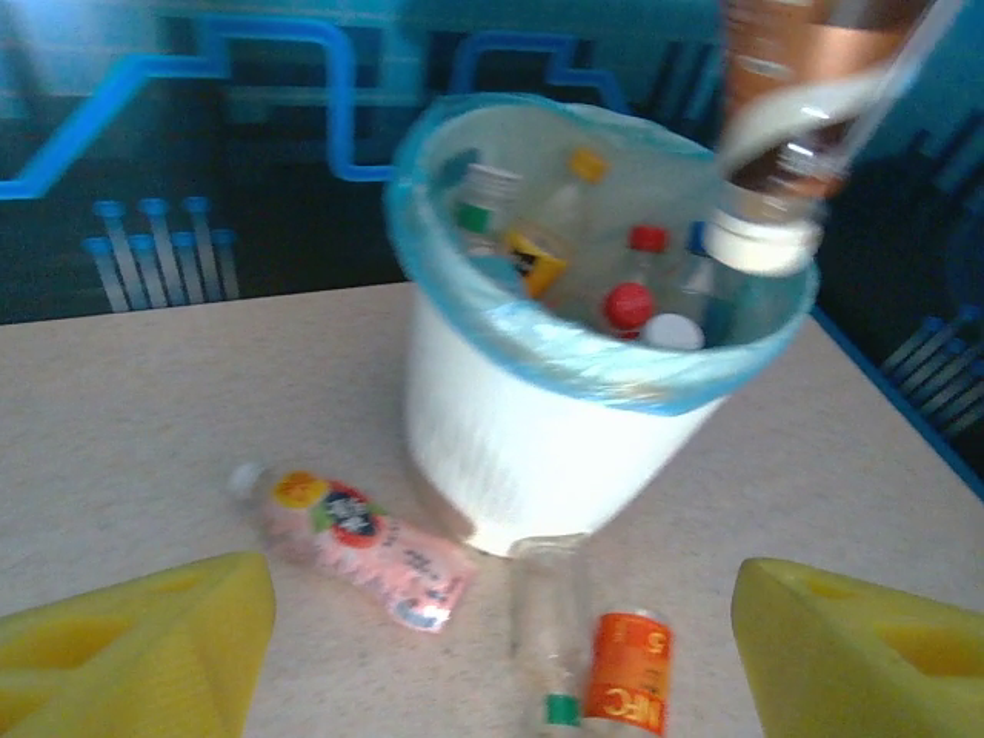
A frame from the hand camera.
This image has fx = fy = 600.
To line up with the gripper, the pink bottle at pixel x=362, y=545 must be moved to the right in this image.
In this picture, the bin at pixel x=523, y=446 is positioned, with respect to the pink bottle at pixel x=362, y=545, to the right.
